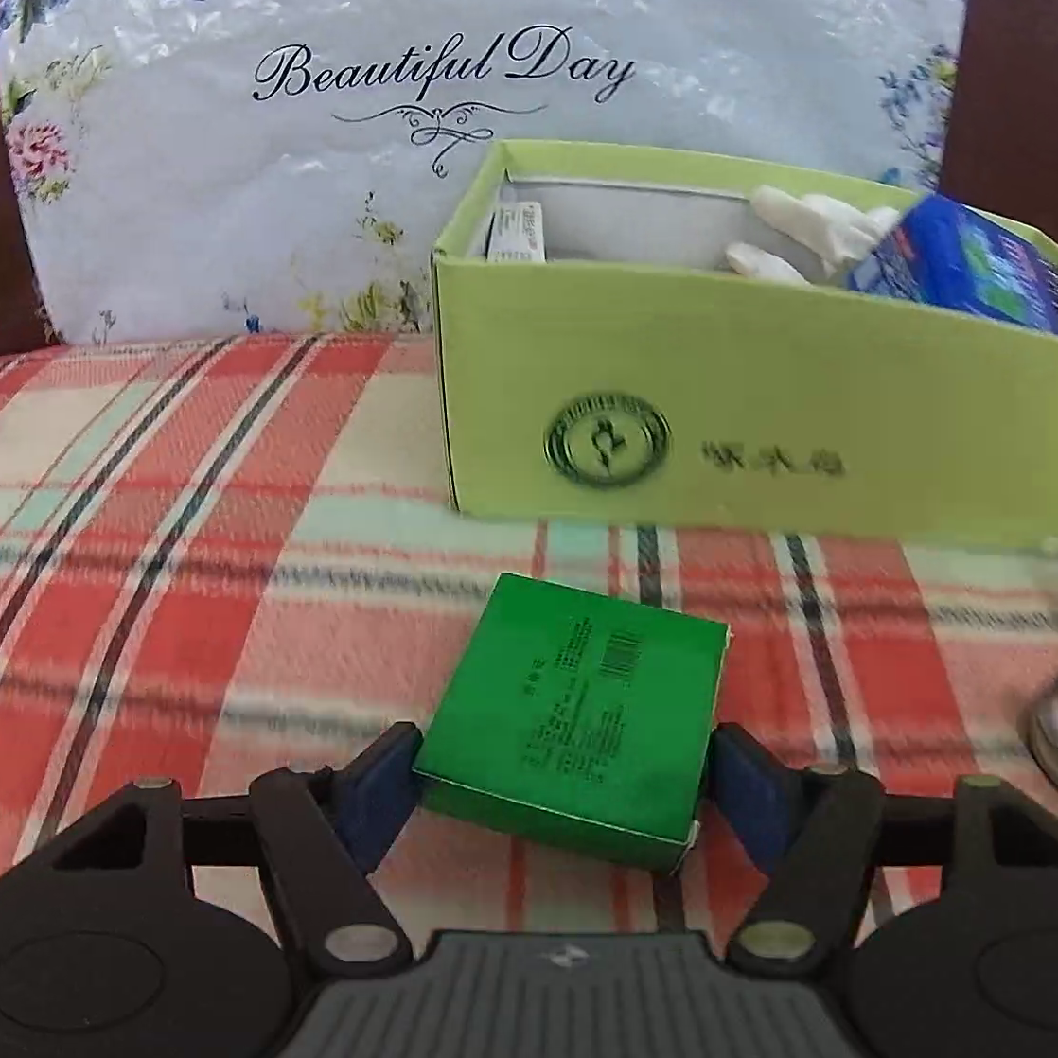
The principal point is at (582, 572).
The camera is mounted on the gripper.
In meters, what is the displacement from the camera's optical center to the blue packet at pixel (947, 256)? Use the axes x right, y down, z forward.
[0.113, -0.092, 0.172]

